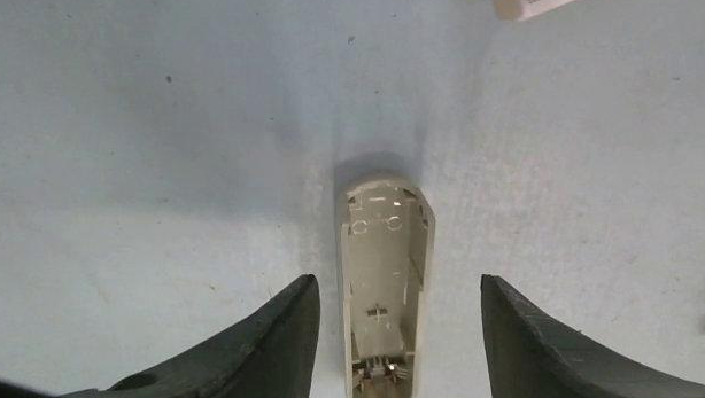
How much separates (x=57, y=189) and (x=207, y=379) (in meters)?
0.101

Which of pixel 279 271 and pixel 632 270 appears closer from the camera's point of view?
pixel 279 271

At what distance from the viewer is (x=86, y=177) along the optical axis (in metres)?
0.148

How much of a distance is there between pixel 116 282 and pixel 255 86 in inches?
3.20

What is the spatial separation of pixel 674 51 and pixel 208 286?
0.572 feet

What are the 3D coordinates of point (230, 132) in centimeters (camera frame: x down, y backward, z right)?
(-1.9, -14.7, -3.5)

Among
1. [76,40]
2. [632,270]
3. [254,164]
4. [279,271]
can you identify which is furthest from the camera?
[632,270]

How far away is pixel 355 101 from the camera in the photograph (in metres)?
0.148

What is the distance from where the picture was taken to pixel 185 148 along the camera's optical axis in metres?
0.148

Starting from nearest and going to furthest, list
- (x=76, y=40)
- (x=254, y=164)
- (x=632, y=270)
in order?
1. (x=76, y=40)
2. (x=254, y=164)
3. (x=632, y=270)

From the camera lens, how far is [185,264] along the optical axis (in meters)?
0.168

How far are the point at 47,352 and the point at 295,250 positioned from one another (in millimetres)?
93

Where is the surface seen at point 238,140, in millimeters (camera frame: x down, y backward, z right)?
(-17, -149, -33)

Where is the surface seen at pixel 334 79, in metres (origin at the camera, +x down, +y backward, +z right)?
(-0.034, -0.144, -0.005)

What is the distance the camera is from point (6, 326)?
170mm

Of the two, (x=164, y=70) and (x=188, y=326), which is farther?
(x=188, y=326)

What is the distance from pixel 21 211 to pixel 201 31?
0.246 ft

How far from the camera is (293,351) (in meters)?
0.107

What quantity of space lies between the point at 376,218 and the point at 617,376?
100mm

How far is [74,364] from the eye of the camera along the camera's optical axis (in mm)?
183

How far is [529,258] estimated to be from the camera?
0.190 m

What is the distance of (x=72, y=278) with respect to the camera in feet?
0.540

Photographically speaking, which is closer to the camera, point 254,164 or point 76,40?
point 76,40
